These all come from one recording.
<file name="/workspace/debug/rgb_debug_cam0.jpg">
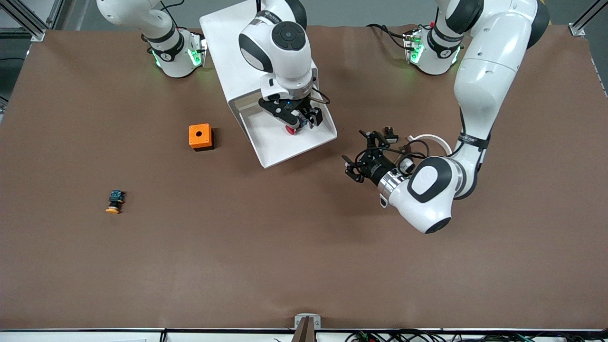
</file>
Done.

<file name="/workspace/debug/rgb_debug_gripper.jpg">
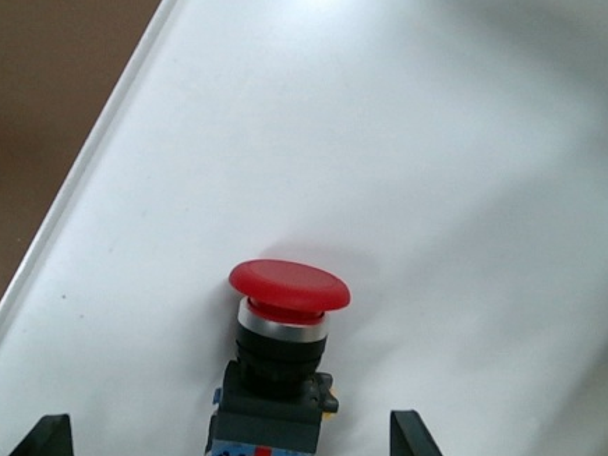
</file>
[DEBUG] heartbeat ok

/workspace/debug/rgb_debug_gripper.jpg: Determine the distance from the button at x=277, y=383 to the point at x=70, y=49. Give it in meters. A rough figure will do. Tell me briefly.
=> I get 0.14m.
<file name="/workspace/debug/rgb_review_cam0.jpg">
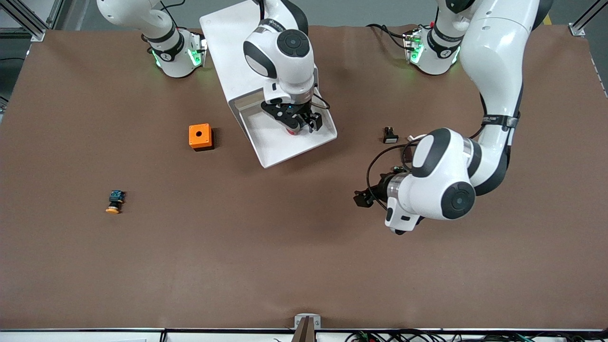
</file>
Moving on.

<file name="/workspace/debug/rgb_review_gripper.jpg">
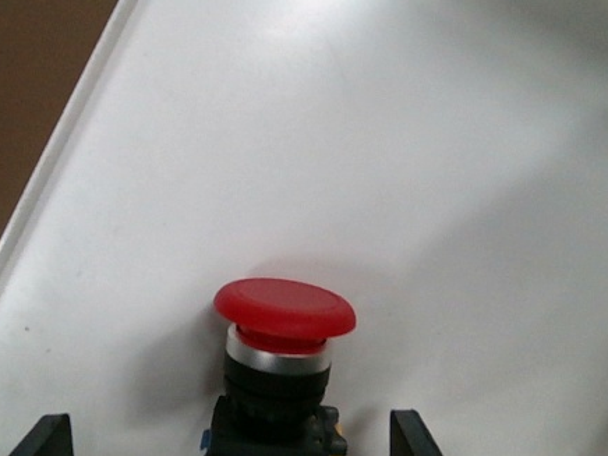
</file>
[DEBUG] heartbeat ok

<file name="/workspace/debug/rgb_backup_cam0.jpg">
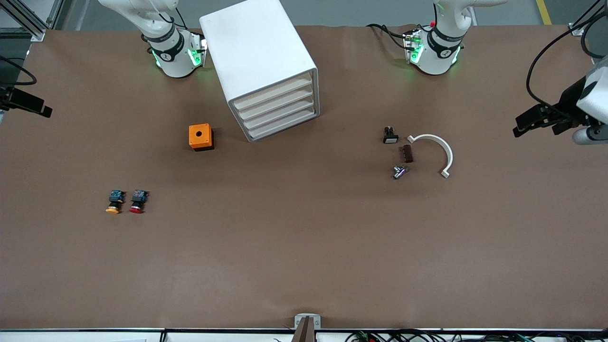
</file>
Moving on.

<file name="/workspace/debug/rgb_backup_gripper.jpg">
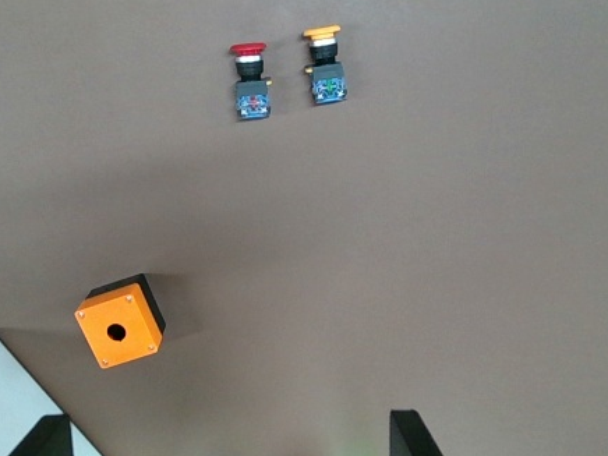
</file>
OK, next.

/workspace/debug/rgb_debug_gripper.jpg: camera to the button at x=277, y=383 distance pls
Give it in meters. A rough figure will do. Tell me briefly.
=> Around 0.17m.
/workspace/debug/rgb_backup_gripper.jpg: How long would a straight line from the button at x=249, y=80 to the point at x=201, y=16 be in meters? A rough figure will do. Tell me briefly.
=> Approximately 0.08m.
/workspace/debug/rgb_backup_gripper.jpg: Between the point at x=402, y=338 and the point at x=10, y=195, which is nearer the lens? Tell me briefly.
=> The point at x=10, y=195 is nearer the lens.
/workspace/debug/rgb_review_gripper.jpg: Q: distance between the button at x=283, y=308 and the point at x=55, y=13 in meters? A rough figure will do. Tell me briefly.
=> 0.12m or so.
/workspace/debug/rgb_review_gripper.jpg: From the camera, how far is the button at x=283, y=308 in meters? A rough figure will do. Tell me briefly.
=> About 0.14m from the camera.
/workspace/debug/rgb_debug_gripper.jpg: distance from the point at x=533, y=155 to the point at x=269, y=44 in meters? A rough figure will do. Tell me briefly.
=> 0.10m or so.
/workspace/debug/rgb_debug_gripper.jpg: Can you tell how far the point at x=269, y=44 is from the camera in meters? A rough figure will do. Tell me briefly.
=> Around 0.19m.
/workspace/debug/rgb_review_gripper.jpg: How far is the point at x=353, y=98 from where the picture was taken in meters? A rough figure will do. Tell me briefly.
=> Its depth is about 0.17m.
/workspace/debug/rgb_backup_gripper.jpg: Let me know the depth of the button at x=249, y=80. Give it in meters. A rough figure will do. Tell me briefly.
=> It's 0.57m away.
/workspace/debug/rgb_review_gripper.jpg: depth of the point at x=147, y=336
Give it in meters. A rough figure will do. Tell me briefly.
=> That's 0.17m.
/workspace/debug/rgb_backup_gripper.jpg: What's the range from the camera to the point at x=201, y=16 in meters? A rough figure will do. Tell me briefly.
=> 0.56m or so.
